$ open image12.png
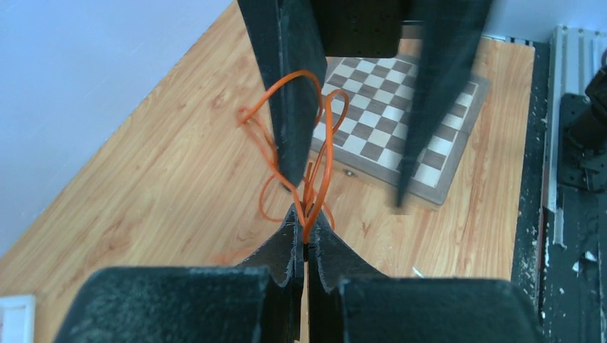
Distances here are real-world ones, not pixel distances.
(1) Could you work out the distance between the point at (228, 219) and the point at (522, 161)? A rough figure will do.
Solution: about 48 centimetres
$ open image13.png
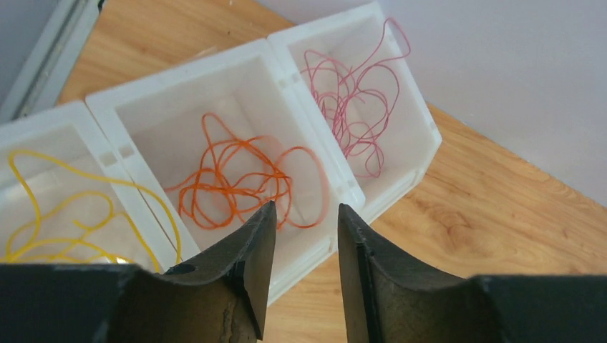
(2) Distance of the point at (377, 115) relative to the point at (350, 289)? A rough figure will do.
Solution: about 24 centimetres
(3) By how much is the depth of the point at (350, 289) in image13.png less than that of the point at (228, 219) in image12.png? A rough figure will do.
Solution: 37 centimetres
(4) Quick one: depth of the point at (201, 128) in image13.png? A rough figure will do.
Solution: about 26 centimetres
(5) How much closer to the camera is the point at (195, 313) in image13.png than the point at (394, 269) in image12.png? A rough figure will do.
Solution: 38 centimetres
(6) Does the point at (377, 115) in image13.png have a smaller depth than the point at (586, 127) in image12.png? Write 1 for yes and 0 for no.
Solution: 1
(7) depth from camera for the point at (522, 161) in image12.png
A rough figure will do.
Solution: about 50 centimetres
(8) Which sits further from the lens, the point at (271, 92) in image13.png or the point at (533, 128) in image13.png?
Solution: the point at (533, 128) in image13.png
